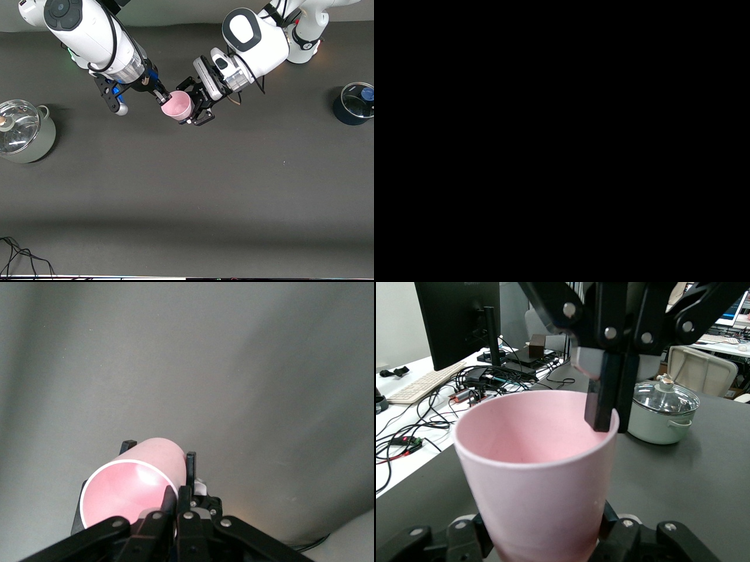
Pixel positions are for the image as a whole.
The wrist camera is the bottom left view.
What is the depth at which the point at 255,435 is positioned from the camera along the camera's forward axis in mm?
608

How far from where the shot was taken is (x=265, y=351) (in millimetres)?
510

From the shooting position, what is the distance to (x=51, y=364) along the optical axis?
0.55 m

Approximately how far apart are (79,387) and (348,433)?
2.309 feet

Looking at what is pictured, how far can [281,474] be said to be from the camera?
65.3cm

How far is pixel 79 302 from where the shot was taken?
19.18 inches

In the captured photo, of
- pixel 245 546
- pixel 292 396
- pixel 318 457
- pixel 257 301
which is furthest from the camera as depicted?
pixel 318 457

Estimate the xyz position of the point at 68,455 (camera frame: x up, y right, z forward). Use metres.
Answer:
(-0.096, -0.360, 0.674)

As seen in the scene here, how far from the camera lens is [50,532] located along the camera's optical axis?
0.83 m

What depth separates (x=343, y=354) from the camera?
50.0cm

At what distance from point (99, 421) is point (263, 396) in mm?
437

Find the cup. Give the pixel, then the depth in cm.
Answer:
[131,492], 20.7 cm

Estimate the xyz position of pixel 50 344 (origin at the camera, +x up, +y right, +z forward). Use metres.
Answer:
(0.186, -0.326, 0.529)

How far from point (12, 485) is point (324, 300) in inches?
40.15

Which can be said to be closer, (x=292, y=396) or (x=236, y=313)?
(x=236, y=313)

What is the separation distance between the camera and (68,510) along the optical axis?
78.1 cm

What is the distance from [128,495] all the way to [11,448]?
2.221ft

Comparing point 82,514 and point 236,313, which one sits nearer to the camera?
point 82,514
